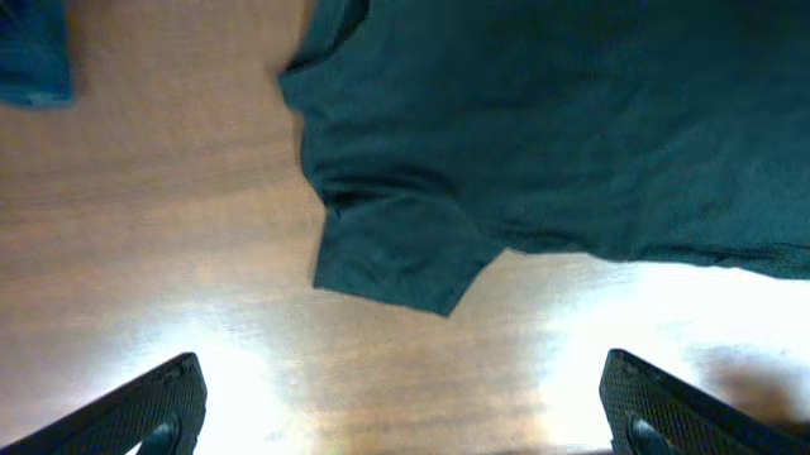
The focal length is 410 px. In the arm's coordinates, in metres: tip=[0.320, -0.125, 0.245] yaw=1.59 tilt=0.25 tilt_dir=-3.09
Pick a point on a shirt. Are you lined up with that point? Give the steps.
Shirt: at (570, 115)
Where the gripper would land: (407, 207)
Offset right in the picture ≈ 0.129 m
Offset up in the picture ≈ 0.076 m
Picture right, in the arm's axes = (cos(yaw), sin(yaw)) = (cos(1.59), sin(1.59)) = (-0.019, 1.000)
Picture up, in the arm's axes = (-sin(yaw), cos(yaw)) = (-1.000, -0.019)
Move = offset right × picture right + offset up × picture up = 0.129 × (-0.019, 1.000) + 0.076 × (-1.000, -0.019) = (-0.078, 0.128) m
Goal = tip + move = (0.320, -0.125) + (-0.078, 0.128) = (0.242, 0.003) m
Distance to move = √((-0.078)² + 0.128²) = 0.150 m
Lined up (within 0.02 m)? 0.150 ≥ 0.02, so no
